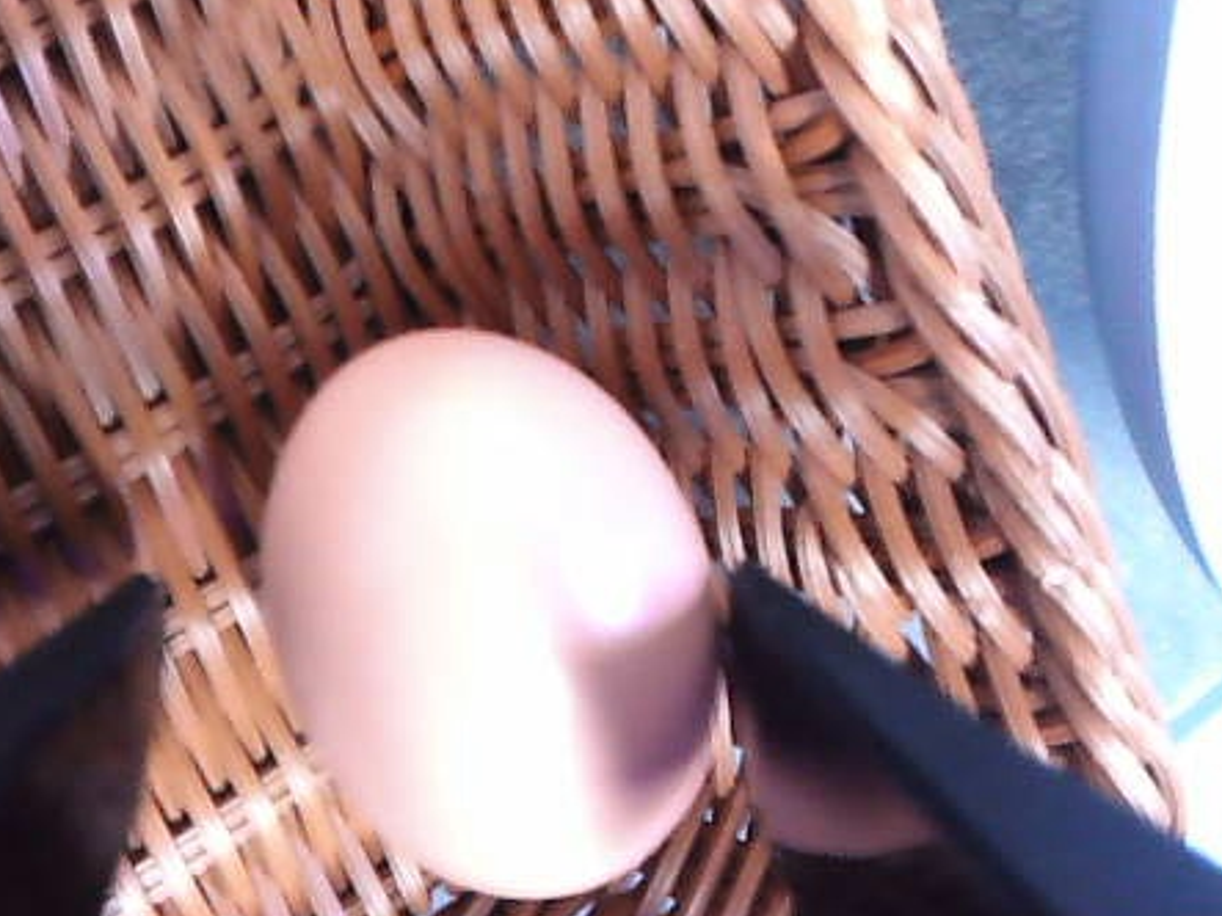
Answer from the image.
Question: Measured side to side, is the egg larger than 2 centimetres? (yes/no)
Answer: yes

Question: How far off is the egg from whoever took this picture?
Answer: 11.2 centimetres or so.

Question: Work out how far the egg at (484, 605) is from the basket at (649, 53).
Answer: The distance is about 5.3 centimetres.

